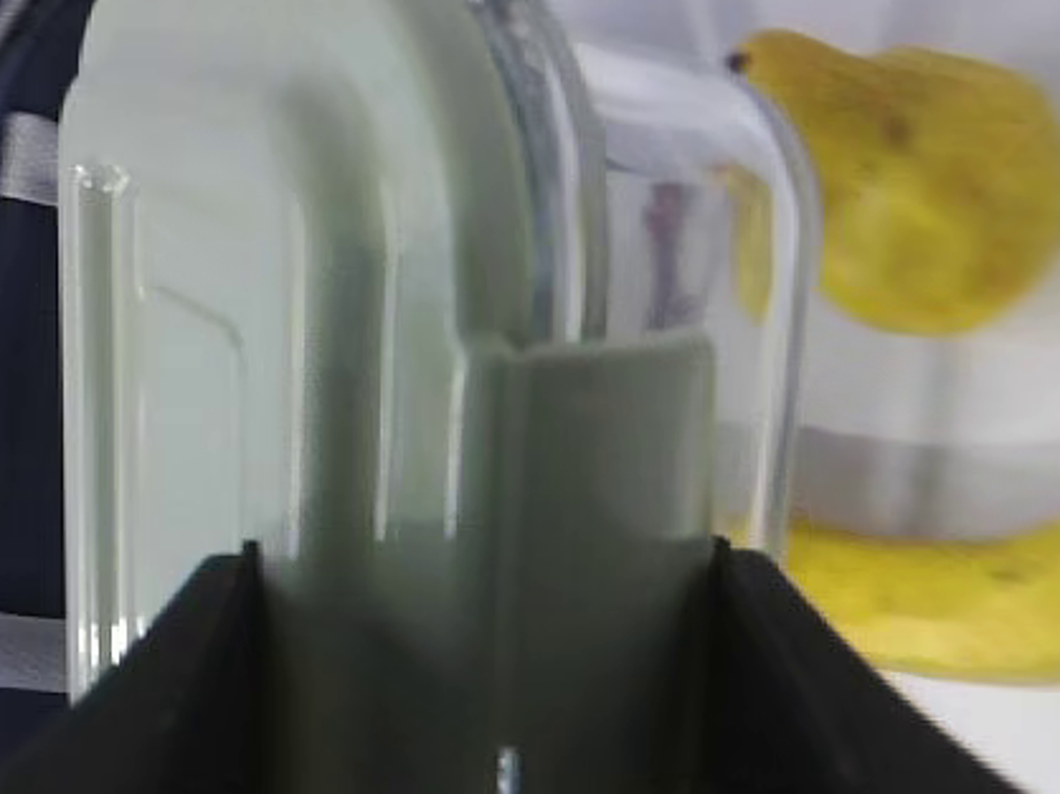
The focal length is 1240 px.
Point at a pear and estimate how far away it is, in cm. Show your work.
Location: (944, 161)
Edge pixels: (880, 54), (988, 317)
Span in the image = sqrt((988 - 880)**2 + (317 - 54)**2) = 284 px
True span ~ 6.7 cm
Distance = focal length * true span / span in the image = 1240 * 6.7 / 284 = 29.3 cm
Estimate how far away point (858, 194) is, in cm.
28.7
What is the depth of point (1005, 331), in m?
0.32
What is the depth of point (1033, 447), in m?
0.32
